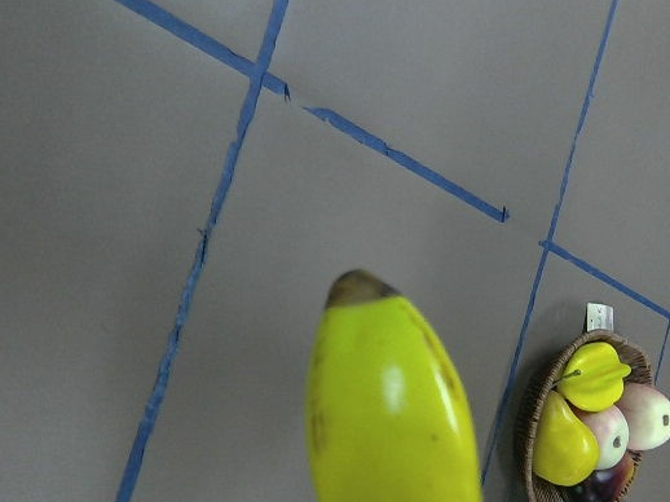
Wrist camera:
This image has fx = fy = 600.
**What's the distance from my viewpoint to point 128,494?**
37.9 cm.

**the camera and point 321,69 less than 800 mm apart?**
Yep.

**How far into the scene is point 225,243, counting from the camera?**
40.0 cm.

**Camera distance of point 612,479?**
71.2 cm.

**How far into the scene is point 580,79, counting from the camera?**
65.1 cm.

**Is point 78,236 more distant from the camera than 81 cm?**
Nope.

